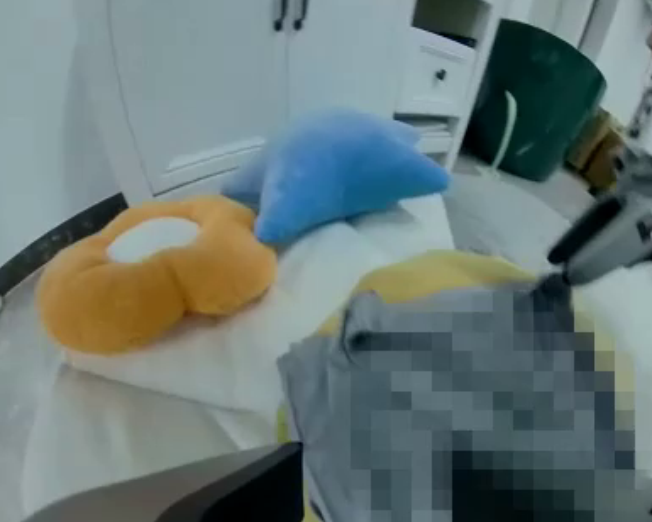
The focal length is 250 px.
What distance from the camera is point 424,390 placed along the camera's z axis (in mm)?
153

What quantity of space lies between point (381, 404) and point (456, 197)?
41.8cm

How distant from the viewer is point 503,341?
6.37 inches

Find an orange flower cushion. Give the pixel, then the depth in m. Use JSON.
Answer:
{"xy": [160, 273], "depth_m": 0.233}

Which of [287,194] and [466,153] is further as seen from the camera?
[466,153]

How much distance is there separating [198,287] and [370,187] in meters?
0.237

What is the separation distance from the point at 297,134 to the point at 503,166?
129.0cm

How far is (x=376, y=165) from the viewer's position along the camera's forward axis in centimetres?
32.8

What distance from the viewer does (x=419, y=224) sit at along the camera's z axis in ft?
1.245

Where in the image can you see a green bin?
[547, 97]

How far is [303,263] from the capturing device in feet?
1.120

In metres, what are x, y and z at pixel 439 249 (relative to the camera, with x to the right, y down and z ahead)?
(0.141, -0.018, 0.306)

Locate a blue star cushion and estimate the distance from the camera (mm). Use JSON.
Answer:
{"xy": [342, 173], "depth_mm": 333}

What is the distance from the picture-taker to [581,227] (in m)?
0.186

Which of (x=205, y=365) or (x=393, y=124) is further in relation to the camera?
(x=393, y=124)

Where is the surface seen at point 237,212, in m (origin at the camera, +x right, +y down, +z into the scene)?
(-0.121, -0.068, 0.361)

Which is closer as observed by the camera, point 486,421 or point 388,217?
point 486,421

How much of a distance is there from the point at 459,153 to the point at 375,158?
113.9 cm

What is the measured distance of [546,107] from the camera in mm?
844

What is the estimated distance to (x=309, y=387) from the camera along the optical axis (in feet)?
0.601
